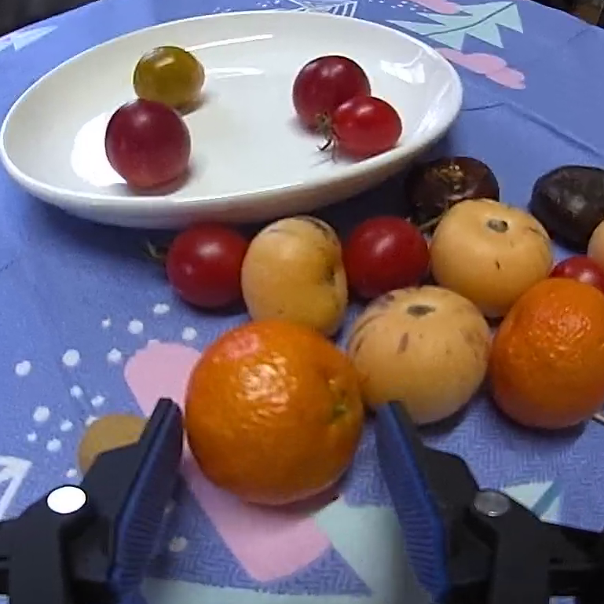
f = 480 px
Which side edge of the frame is the small red tomato at (206, 257) closest to: right or left?
Left.

A shout from the camera bounces off each object. Which of the orange at (276, 412) or the cherry tomato at (144, 140) sends its echo back slower?
The cherry tomato.

If a robot asked for the item further right, in the camera's view, chose wrongly, which did it take, the orange at (276, 412) or the cherry tomato at (144, 140)?
The cherry tomato.

Which piece, right or left, would the orange at (276, 412) land in if the picture were sliced top to bottom at a point between the cherry tomato at (144, 140) and the orange at (276, 412)?
Right.

If this image were a map with north pointing up, which of the orange at (276, 412) or the cherry tomato at (144, 140) would lie further north?
The cherry tomato.

